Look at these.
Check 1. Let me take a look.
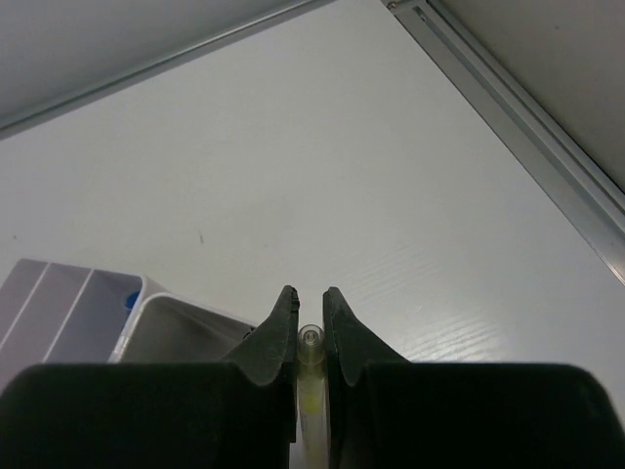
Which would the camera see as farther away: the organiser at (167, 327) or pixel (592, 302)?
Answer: pixel (592, 302)
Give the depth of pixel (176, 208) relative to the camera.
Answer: 342 mm
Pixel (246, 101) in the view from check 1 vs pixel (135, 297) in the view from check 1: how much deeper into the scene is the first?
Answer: 206 mm
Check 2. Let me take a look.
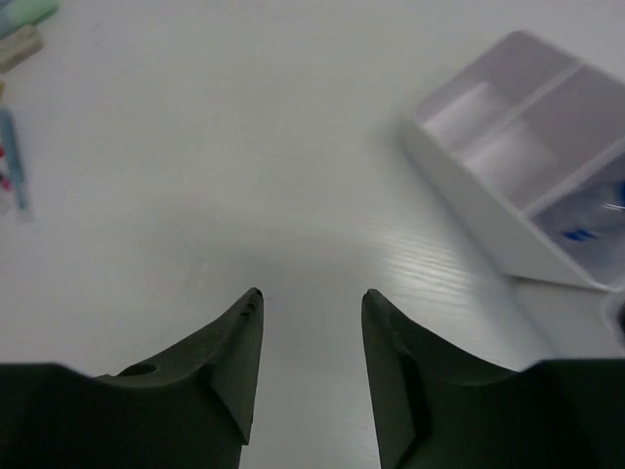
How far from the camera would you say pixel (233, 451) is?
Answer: 93 mm
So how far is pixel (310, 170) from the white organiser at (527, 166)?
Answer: 176 mm
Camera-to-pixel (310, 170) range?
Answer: 332 mm
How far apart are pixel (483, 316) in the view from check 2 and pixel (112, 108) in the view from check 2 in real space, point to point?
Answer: 380 mm
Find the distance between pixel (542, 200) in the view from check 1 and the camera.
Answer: 305 mm
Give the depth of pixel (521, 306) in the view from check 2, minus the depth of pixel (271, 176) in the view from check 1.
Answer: -48 mm
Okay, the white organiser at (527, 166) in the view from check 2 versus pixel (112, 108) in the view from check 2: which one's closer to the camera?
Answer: the white organiser at (527, 166) in the view from check 2
